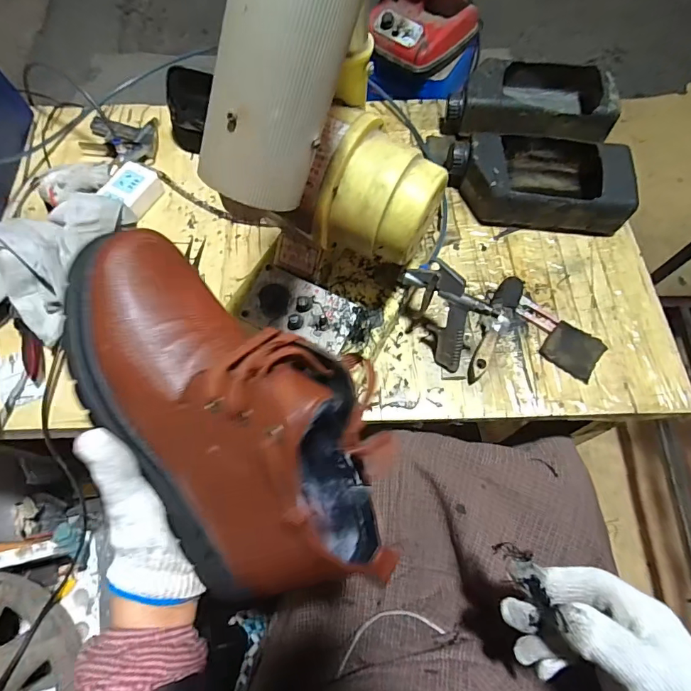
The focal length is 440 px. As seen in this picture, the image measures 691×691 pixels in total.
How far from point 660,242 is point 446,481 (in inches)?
45.79

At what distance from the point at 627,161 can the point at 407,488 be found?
489 mm

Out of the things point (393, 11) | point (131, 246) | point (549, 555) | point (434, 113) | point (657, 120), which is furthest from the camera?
point (657, 120)

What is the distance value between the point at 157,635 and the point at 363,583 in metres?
0.195

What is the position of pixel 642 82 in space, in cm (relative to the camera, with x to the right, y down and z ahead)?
(100.7, -89.3, 150.1)

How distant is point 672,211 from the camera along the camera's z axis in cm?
124.5

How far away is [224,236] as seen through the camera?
577 millimetres

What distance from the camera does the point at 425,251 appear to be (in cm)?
50.9

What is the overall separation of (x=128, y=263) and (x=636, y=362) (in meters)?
0.541

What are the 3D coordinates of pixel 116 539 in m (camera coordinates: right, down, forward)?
(-0.150, 0.127, 0.285)

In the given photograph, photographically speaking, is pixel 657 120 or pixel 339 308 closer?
pixel 339 308

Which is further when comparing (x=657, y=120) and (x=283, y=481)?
(x=657, y=120)

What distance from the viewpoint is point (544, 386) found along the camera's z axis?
0.503m

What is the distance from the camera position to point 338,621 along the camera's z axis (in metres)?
0.406

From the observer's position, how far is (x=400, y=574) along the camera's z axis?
1.409 ft

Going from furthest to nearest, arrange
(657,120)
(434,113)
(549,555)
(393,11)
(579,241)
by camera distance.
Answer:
(657,120) → (393,11) → (434,113) → (579,241) → (549,555)

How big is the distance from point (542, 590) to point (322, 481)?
0.179 m

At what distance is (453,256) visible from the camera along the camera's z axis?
0.575 meters

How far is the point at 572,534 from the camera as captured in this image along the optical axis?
43.3 cm

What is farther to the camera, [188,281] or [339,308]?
[339,308]

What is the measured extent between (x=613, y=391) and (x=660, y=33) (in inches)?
62.37

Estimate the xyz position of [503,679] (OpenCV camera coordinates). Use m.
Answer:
(0.131, 0.277, 0.368)

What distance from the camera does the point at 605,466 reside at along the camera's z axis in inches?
38.34
